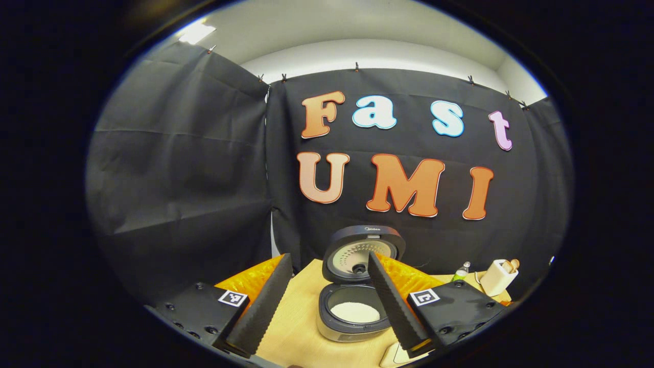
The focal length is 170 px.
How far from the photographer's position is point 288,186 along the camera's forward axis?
3.641 ft

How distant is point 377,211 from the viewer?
0.813m

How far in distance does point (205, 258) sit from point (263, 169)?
0.758 meters

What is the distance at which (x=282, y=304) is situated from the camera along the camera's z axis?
0.467m

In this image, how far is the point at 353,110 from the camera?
2.726 ft

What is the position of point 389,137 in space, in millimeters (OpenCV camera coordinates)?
(320, -281, 764)

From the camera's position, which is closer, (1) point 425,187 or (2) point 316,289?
(2) point 316,289

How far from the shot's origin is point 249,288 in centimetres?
8.0

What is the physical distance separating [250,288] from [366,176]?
0.798 meters

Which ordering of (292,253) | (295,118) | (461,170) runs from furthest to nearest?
(292,253)
(295,118)
(461,170)

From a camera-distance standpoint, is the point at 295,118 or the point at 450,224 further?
the point at 295,118

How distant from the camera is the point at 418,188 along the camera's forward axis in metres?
0.714

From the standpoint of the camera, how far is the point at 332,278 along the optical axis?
44.5 centimetres

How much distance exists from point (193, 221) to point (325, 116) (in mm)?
954

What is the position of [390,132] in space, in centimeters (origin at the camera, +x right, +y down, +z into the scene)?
(32.4, -31.3, 76.1)

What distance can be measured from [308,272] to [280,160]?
83.2 centimetres

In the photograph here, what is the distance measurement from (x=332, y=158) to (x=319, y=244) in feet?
2.083

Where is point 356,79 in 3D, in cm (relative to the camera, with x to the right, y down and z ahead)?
(18.0, -74.8, 80.4)

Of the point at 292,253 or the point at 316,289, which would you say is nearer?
the point at 316,289

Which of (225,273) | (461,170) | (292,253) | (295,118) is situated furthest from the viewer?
(292,253)

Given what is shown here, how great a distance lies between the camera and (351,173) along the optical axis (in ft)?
2.822

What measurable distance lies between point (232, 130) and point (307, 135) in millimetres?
464

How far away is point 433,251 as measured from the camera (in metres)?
0.683
